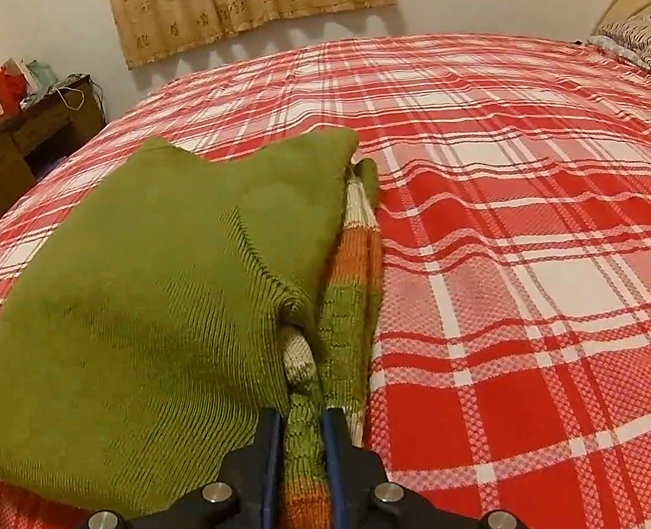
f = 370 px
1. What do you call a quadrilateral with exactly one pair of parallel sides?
It is called a trapezium in British English, or a trapezoid in American English.
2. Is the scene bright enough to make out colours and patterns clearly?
Yes, the lighting is bright enough to show the colours and patterns clearly.
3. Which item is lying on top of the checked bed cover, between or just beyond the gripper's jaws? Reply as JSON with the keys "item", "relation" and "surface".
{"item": "folded green knitted garment", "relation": "on", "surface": "red and white checked bed cover"}
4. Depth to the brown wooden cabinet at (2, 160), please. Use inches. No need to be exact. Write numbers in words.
forty-six inches
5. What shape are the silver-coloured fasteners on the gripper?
Round, like discs
